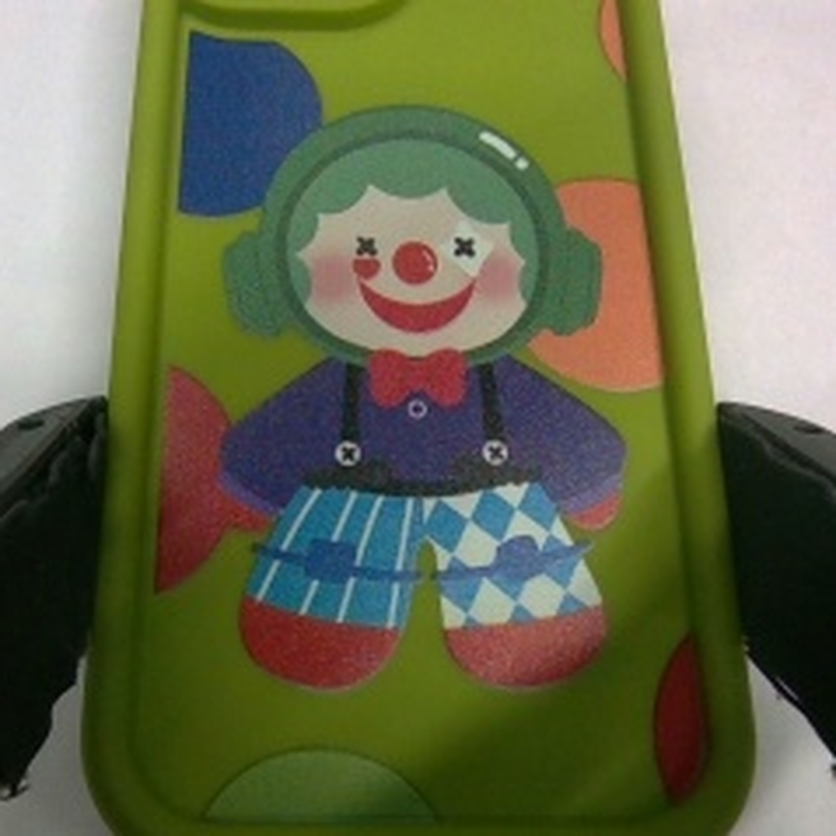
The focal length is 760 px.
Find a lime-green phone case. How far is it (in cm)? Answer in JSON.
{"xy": [414, 652], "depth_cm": 7.9}
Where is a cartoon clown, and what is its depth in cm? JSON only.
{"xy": [414, 257], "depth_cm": 9.0}
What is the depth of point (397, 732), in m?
0.077
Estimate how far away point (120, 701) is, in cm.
7.7
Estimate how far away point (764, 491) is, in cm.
7.6
